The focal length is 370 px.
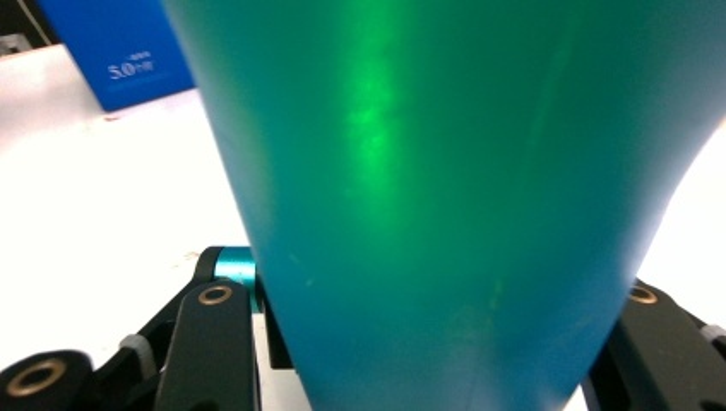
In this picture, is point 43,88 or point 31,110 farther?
point 43,88

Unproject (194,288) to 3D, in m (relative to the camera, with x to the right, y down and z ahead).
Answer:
(-0.036, 0.018, 0.079)

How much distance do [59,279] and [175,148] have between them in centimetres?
11.7

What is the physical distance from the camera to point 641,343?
6.3 cm

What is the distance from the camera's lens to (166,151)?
271 mm

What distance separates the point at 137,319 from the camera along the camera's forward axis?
173 mm

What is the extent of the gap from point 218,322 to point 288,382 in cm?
9.6

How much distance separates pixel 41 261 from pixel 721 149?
0.422 m

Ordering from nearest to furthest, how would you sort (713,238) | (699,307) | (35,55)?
1. (699,307)
2. (713,238)
3. (35,55)

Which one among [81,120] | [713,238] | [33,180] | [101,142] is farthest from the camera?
[81,120]

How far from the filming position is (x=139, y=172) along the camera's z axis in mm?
255

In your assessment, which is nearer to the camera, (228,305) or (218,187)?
(228,305)

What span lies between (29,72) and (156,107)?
0.186 metres

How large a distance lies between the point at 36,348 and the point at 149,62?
0.771 ft

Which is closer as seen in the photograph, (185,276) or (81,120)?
(185,276)

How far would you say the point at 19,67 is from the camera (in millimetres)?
391

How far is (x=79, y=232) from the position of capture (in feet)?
0.707

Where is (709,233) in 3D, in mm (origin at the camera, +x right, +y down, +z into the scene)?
(184, 15, 196)

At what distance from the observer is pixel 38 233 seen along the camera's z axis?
0.708 ft

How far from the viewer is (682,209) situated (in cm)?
21.0

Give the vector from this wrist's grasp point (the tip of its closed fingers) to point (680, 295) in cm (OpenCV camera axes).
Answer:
(13.9, 3.5, 5.9)

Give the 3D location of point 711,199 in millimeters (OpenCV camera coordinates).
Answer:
(203, -3, 215)

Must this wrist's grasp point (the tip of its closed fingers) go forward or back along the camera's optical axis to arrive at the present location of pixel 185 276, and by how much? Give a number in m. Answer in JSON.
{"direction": "forward", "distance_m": 0.078}

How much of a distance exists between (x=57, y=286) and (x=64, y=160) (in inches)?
4.91

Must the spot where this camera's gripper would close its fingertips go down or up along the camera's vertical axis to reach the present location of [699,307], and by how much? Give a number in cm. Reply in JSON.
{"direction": "down", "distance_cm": 4.0}

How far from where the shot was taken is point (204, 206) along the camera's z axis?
8.94 inches

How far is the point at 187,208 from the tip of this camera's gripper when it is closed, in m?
0.163
